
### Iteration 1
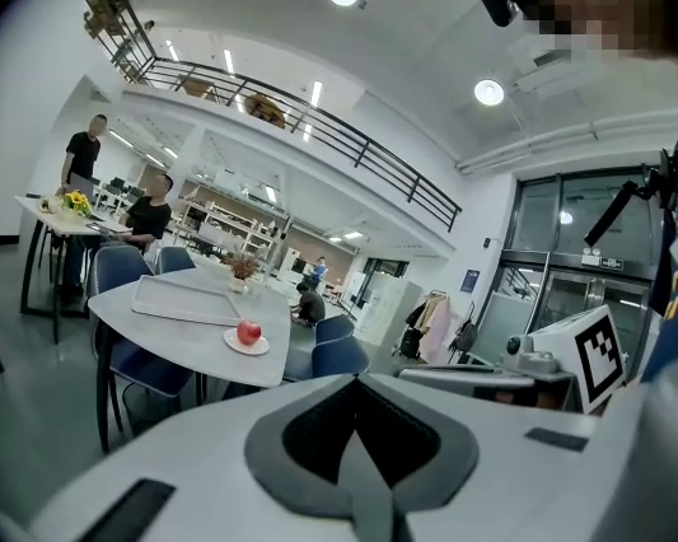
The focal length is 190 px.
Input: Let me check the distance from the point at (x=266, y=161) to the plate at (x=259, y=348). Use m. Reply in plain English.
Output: The segment joining the point at (x=266, y=161) and the plate at (x=259, y=348) has a length of 4.30 meters.
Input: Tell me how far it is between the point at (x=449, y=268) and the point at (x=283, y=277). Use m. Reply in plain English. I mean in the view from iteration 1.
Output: The real-world distance between the point at (x=449, y=268) and the point at (x=283, y=277) is approximately 4.74 meters.

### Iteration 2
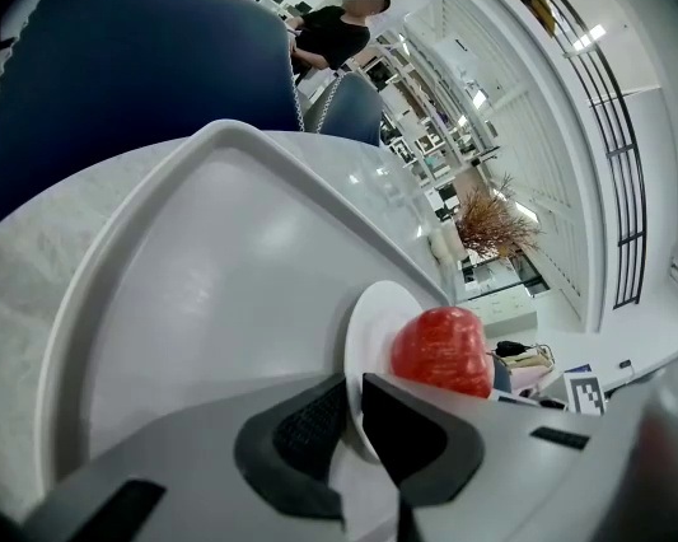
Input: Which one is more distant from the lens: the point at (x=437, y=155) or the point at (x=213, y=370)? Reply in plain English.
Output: Between the point at (x=437, y=155) and the point at (x=213, y=370), the greater distance from the camera belongs to the point at (x=437, y=155).
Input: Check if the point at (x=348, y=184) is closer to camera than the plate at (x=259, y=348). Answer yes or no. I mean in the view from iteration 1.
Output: No
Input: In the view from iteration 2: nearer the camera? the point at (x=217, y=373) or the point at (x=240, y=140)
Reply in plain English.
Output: Out of the point at (x=217, y=373) and the point at (x=240, y=140), closest to the camera is the point at (x=217, y=373).
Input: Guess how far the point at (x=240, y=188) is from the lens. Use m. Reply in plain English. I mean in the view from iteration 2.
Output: The point at (x=240, y=188) sits 0.11 meters from the camera.
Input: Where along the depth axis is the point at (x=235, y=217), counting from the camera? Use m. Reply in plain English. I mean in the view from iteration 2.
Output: The distance from the camera to the point at (x=235, y=217) is 0.10 meters.
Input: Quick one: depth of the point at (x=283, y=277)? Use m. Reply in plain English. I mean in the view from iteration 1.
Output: The point at (x=283, y=277) sits 6.04 meters from the camera.
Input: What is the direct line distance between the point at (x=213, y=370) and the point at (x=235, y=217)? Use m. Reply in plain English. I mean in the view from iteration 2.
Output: The distance from the point at (x=213, y=370) to the point at (x=235, y=217) is 0.08 meters.
